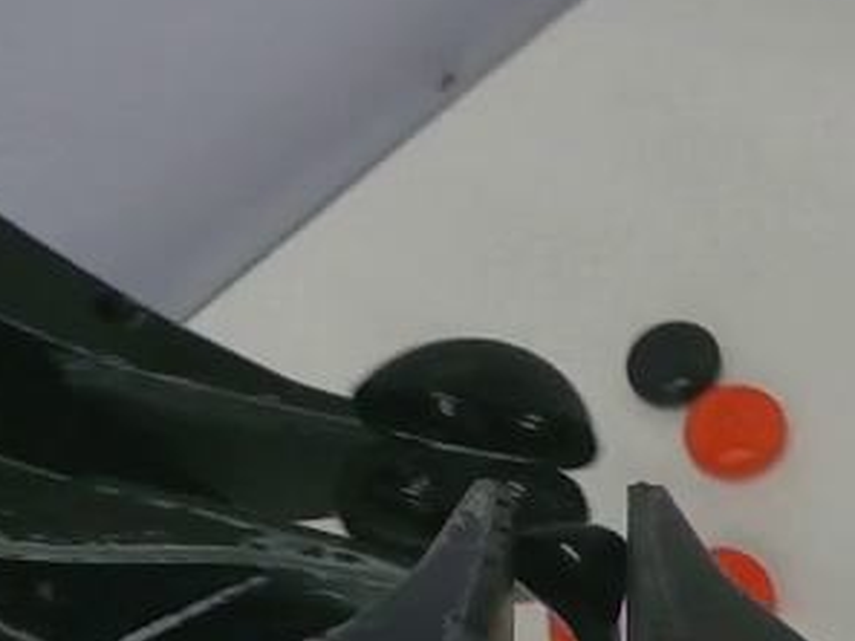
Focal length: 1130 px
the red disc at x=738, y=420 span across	0.05 meters
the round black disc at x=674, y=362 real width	0.05 meters
